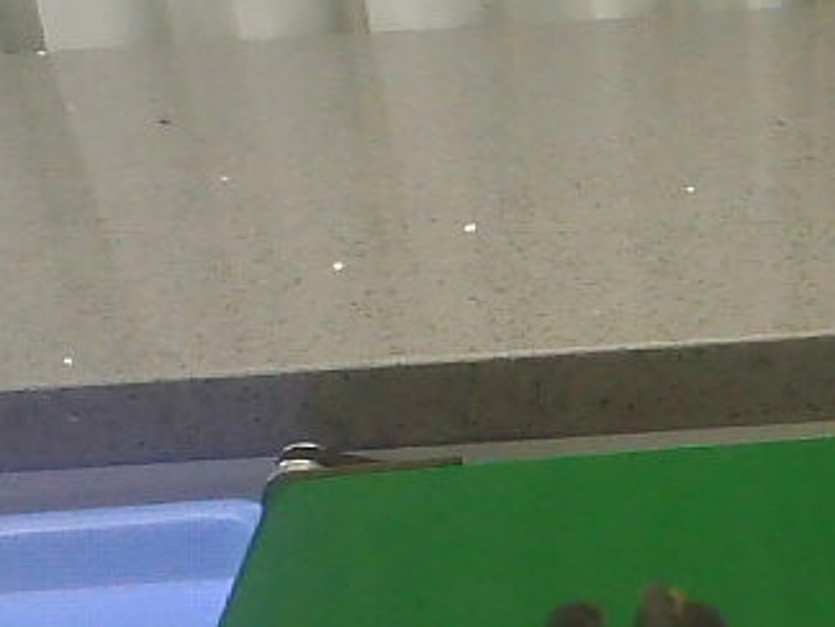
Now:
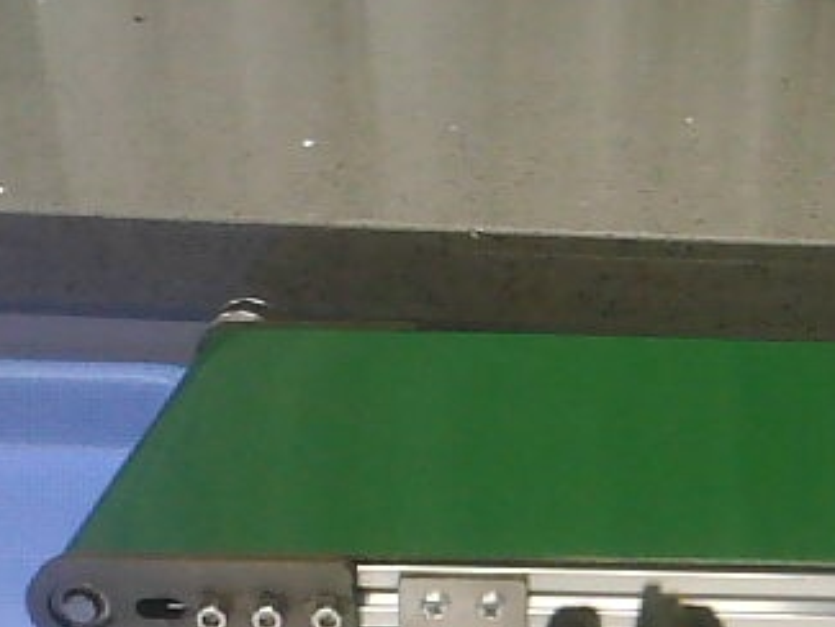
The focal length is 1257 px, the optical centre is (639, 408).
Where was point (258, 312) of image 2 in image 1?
[312, 457]
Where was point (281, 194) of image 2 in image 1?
[320, 333]
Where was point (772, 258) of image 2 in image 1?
[775, 352]
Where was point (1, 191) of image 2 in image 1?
[69, 362]
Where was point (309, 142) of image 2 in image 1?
[339, 264]
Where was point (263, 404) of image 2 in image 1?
[327, 565]
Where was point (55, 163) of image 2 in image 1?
[113, 320]
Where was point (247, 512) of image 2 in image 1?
out of view
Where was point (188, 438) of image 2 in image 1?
[266, 610]
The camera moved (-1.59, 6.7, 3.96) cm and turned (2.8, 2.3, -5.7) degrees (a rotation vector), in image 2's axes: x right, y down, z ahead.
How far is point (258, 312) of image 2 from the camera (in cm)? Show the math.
Same point in image 1: (312, 457)
Lens distortion: small
With the camera's turn undone = (312, 457) rotated by (-2.8, -2.3, 5.7) degrees = (250, 484)
Parallax in y = 484 - 312 = 172 px
Pixels from centre = 484 - 408 = 76 px
Depth = (focal length * move down - pixels from centre * move ahead) / parallax = (1257 * 6.7 - 76 * 3.96) / 172 = (8421.9 - 300.96) / 172 = 8120.94 / 172 = 47.2 cm
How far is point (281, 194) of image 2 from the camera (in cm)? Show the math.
Same point in image 1: (320, 333)
Lens distortion: small
With the camera's turn undone = (320, 333) rotated by (-2.8, -2.3, 5.7) degrees = (273, 360)
Parallax in y = 360 - 194 = 166 px
Pixels from centre = 360 - 408 = -48 px
Depth = (focal length * move down - pixels from centre * move ahead) / parallax = (1257 * 6.7 - (-48) * 3.96) / 166 = (8421.9 - (-190.08)) / 166 = 8611.98 / 166 = 51.9 cm
